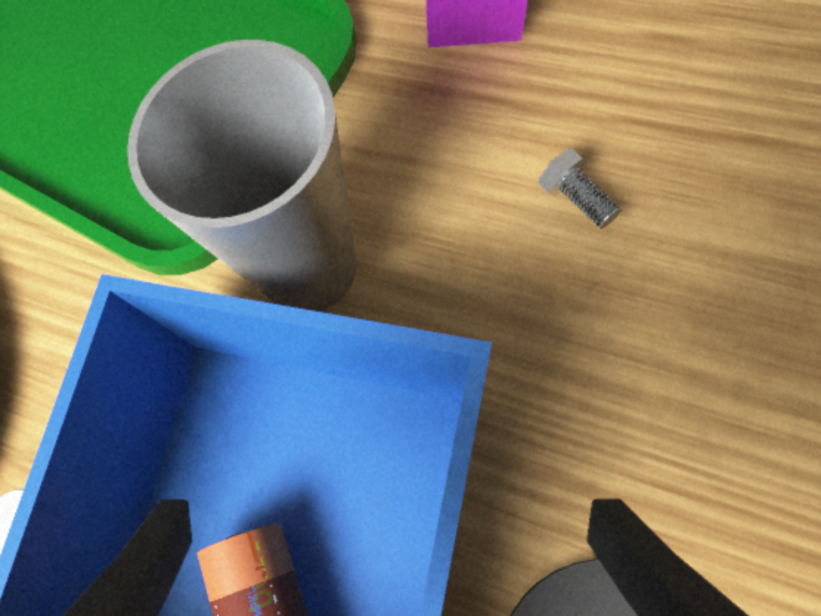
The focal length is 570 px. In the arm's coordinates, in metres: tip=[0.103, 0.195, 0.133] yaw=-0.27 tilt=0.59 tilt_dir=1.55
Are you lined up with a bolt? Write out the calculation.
Bolt: at (578, 188)
Going straight down, the gripper lands at: (409, 519)
Error right in the picture ≈ 0.077 m
Error up in the picture ≈ 0.135 m
Picture right, in the arm's axes = (cos(yaw), sin(yaw)) = (cos(-0.27), sin(-0.27)) = (0.964, -0.267)
Picture up, in the arm's axes = (-sin(yaw), cos(yaw)) = (0.267, 0.964)
Move = error right × picture right + error up × picture up = 0.077 × (0.964, -0.267) + 0.135 × (0.267, 0.964) = (0.110, 0.110) m
New position = tip + move = (0.103, 0.195) + (0.110, 0.110) = (0.213, 0.305) m
Length of the move = √(0.110² + 0.110²) = 0.156 m
Lined up (within 0.02 m)? 0.156 ≥ 0.02, so no
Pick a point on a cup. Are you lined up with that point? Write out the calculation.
Cup: at (242, 160)
Going straight down, the gripper lands at: (409, 519)
Error right in the picture ≈ -0.058 m
Error up in the picture ≈ 0.137 m
Picture right, in the arm's axes = (cos(yaw), sin(yaw)) = (cos(-0.27), sin(-0.27)) = (0.964, -0.267)
Picture up, in the arm's axes = (-sin(yaw), cos(yaw)) = (0.267, 0.964)
Move = error right × picture right + error up × picture up = -0.058 × (0.964, -0.267) + 0.137 × (0.267, 0.964) = (-0.019, 0.148) m
New position = tip + move = (0.103, 0.195) + (-0.019, 0.148) = (0.084, 0.343) m
Length of the move = √((-0.019)² + 0.148²) = 0.149 m
Lined up (within 0.02 m)? 0.149 ≥ 0.02, so no
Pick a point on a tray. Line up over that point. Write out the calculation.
Tray: at (80, 96)
Going straight down, the gripper lands at: (409, 519)
Error right in the picture ≈ -0.177 m
Error up in the picture ≈ 0.228 m
Picture right, in the arm's axes = (cos(yaw), sin(yaw)) = (cos(-0.27), sin(-0.27)) = (0.964, -0.267)
Picture up, in the arm's axes = (-sin(yaw), cos(yaw)) = (0.267, 0.964)
Move = error right × picture right + error up × picture up = -0.177 × (0.964, -0.267) + 0.228 × (0.267, 0.964) = (-0.110, 0.267) m
New position = tip + move = (0.103, 0.195) + (-0.110, 0.267) = (-0.007, 0.462) m
Length of the move = √((-0.110)² + 0.267²) = 0.289 m
Lined up already (within 0.02 m)? 0.289 ≥ 0.02, so no
